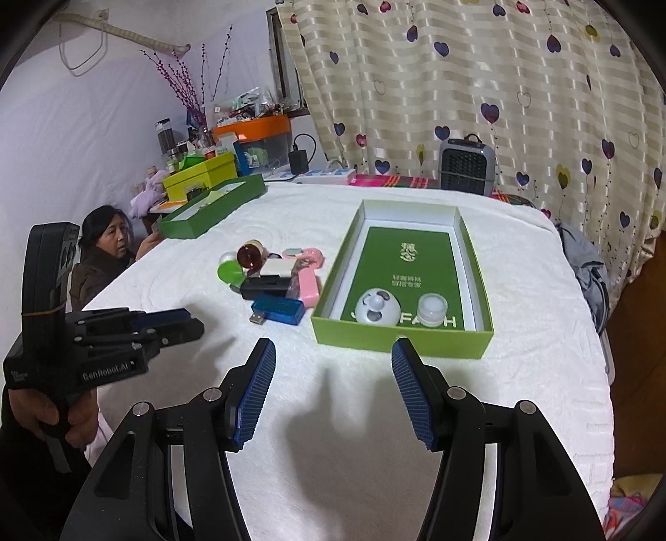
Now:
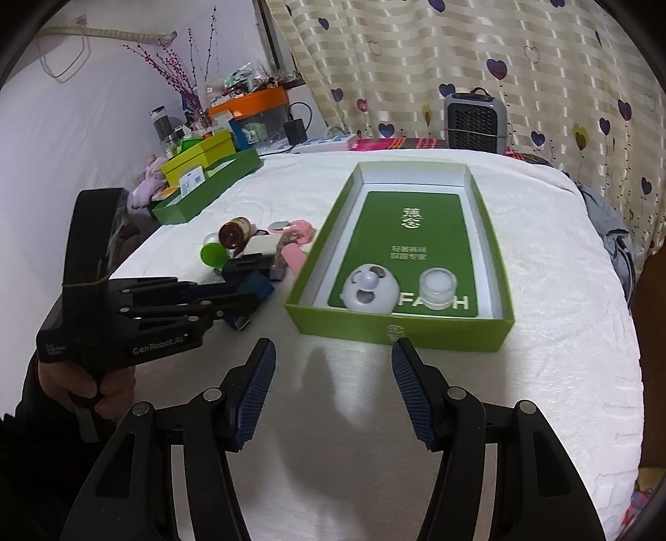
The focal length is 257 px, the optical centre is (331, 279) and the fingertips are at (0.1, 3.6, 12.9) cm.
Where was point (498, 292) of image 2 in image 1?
[480, 313]
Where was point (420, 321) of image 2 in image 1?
[418, 332]
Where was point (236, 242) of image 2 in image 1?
[254, 263]
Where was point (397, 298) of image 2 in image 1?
[399, 317]
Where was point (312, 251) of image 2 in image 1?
[330, 276]
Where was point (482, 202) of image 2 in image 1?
[469, 240]
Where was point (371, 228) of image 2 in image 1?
[374, 258]
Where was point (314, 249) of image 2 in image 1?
[331, 275]
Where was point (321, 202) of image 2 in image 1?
[329, 234]
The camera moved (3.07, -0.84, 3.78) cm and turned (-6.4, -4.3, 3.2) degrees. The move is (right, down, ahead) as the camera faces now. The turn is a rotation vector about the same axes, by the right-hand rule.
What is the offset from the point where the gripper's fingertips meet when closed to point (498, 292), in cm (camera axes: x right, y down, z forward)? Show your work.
Same point in image 1: (480, 313)
Lens distortion: too large to triangulate
Estimated depth ≈ 15.1 cm
Right of the camera ≈ 11.6 cm
Down from the camera ≈ 0.9 cm
Offset = (right, down, depth) − fingertips = (11.6, 0.9, 15.1) − (0.1, 3.6, 12.9) = (11.5, -2.7, 2.2) cm
Between the fingers? no
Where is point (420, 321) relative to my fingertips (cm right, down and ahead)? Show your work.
Same point in image 1: (418, 332)
Lens distortion: too large to triangulate
Estimated depth ≈ 13.6 cm
Right of the camera ≈ 5.0 cm
Down from the camera ≈ 2.3 cm
Offset = (right, down, depth) − fingertips = (5.0, 2.3, 13.6) − (0.1, 3.6, 12.9) = (4.9, -1.3, 0.7) cm
Between the fingers? maybe
